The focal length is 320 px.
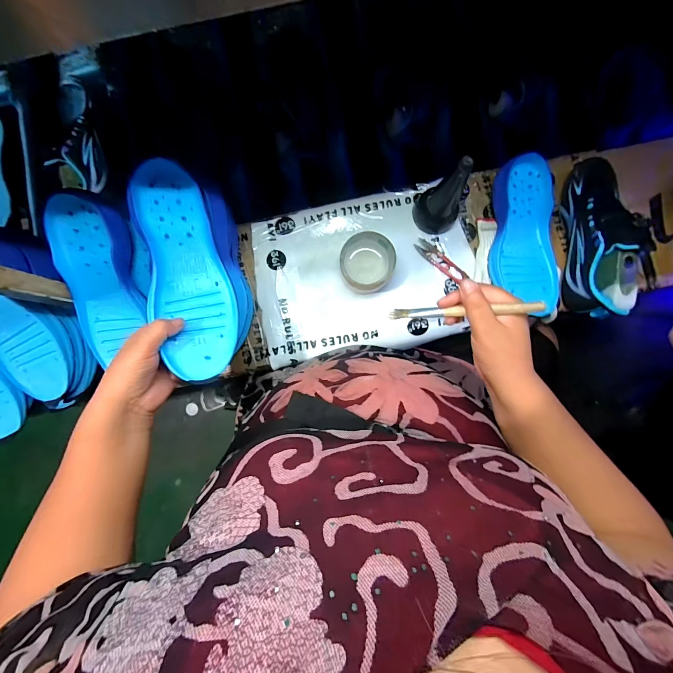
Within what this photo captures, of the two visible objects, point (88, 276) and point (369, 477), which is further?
point (88, 276)

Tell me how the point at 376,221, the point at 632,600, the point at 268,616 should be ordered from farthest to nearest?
the point at 376,221
the point at 632,600
the point at 268,616

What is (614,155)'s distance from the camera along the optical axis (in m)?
0.521

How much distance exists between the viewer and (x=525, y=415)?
1.052ft

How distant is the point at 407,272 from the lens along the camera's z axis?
509 mm

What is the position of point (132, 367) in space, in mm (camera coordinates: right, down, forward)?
(-211, 32, 325)

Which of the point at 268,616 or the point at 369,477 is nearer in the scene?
the point at 268,616

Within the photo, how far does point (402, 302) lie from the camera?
0.503m

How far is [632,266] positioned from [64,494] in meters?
0.700

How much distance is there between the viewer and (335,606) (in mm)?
155

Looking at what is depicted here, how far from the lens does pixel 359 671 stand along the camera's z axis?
0.139 m

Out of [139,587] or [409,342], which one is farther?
[409,342]

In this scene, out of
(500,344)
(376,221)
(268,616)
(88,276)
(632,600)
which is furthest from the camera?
(376,221)

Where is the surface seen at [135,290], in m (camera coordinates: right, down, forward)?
(-0.271, -0.061, 0.426)

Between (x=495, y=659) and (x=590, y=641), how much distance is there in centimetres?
4.9

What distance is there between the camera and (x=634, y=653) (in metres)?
0.157

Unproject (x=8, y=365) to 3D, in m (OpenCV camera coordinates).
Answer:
(-0.456, 0.040, 0.438)

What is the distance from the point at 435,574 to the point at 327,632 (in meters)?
0.063

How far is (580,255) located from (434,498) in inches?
17.80

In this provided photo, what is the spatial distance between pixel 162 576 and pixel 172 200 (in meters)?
0.376

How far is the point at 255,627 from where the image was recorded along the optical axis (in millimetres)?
143

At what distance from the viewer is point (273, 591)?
0.508ft

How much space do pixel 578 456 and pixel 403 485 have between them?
0.217 meters
